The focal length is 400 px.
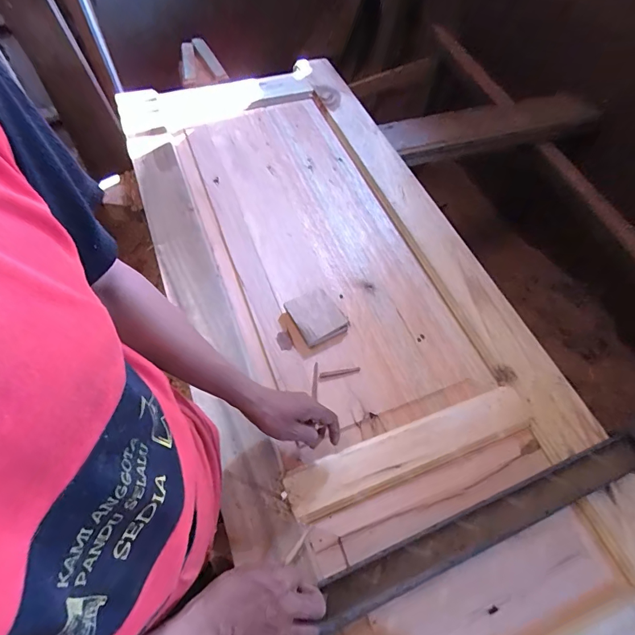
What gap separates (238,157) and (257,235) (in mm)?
272

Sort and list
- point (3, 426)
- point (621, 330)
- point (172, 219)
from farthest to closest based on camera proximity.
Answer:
1. point (621, 330)
2. point (172, 219)
3. point (3, 426)

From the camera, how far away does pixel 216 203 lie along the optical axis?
899 millimetres

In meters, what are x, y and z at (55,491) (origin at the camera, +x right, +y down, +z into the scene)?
(-0.137, 0.091, 0.208)

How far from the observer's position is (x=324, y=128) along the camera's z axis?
109.3 centimetres

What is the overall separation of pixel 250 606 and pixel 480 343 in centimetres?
56.1

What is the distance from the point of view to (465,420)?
0.654m

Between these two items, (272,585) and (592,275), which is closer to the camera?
(272,585)

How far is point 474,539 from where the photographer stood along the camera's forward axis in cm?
55.7

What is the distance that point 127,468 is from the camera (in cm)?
26.2

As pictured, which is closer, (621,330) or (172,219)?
(172,219)

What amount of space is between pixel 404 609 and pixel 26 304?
0.557m

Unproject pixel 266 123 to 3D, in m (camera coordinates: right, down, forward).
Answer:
(-0.137, -0.517, 1.059)

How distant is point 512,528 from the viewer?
0.562 m

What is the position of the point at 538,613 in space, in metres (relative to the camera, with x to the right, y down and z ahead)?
(0.300, 0.402, 0.540)

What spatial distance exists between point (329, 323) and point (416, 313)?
0.579 ft

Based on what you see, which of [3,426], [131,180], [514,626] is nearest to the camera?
[3,426]

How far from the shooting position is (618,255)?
1.367 meters

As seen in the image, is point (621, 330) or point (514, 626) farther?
point (621, 330)

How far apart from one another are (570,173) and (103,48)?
1.702 meters

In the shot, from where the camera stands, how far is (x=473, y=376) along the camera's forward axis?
0.704m

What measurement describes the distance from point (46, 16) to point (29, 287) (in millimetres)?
1566

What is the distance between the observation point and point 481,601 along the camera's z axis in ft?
1.740
